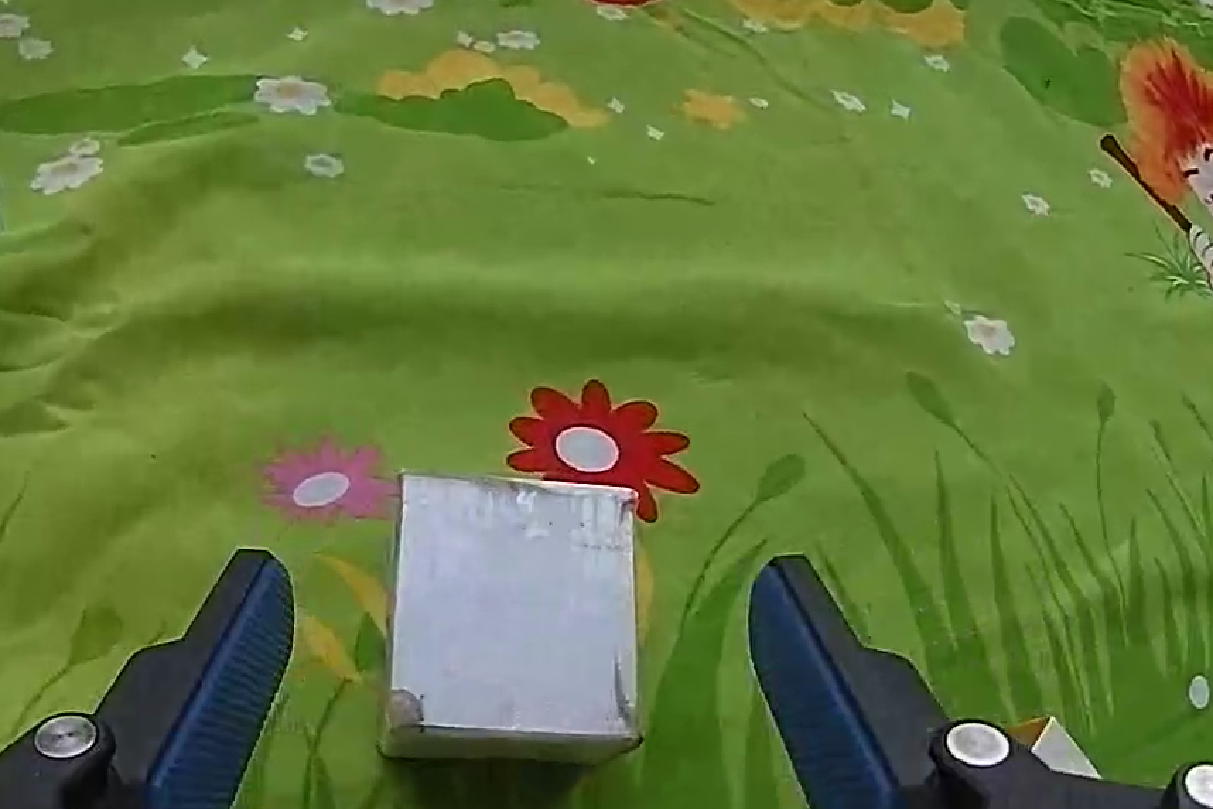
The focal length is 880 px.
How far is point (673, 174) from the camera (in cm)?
23.6
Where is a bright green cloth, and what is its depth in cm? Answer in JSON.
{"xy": [673, 263], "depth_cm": 21.9}
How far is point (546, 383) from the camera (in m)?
0.19
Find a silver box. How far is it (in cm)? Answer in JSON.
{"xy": [516, 615], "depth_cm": 13.1}
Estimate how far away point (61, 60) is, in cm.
21.6
